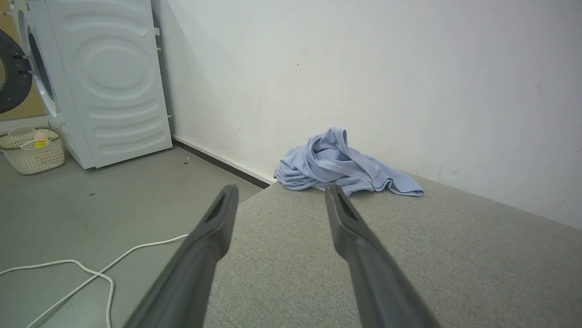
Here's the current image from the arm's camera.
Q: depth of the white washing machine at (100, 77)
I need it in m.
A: 1.068
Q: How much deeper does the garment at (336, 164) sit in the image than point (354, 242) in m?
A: 0.311
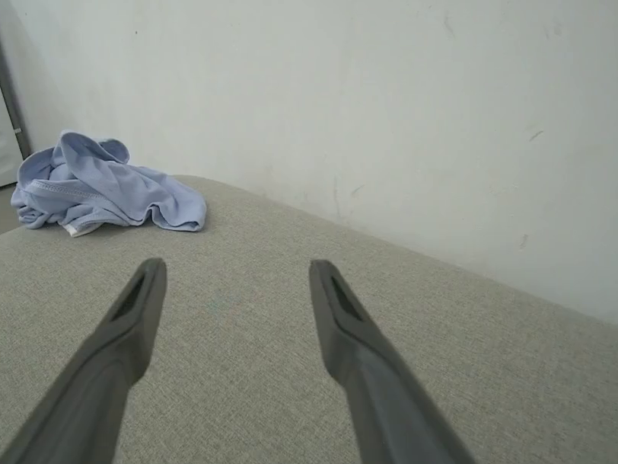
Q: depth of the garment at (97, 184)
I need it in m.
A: 0.405
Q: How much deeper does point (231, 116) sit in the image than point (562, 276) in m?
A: 0.200
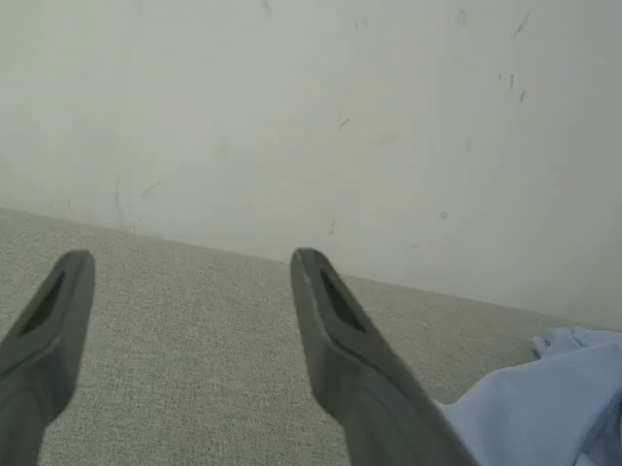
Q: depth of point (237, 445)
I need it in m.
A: 0.267
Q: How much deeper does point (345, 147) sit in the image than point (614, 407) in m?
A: 0.295
